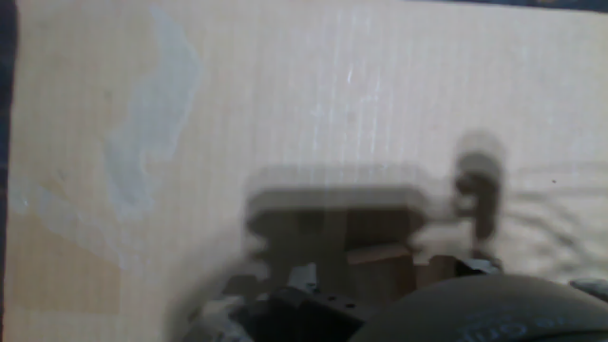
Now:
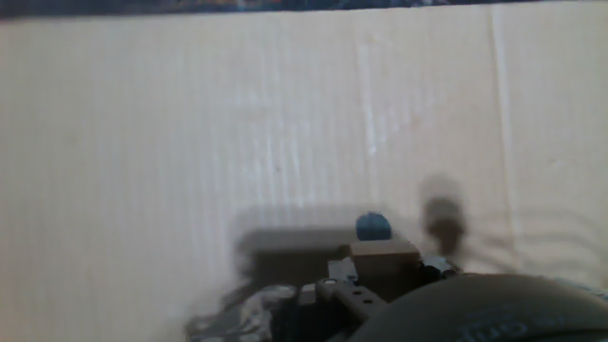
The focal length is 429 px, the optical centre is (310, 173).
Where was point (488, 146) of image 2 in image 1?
out of view
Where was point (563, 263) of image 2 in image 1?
out of view
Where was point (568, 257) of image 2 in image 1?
out of view
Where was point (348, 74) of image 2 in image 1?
out of view
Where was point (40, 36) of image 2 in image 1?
out of view
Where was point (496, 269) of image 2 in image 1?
out of view
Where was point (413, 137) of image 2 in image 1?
out of view
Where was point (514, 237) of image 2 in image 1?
out of view
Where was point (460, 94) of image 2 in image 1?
out of view
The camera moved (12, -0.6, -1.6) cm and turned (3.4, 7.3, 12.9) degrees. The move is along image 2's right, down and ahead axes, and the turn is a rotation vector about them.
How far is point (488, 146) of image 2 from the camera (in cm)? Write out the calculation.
Same point in image 1: out of view, so can't triangulate
Depth by eye ≈ 26.9 cm
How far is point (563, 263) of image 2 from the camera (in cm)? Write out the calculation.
Same point in image 1: out of view, so can't triangulate
Depth by eye ≈ 27.2 cm
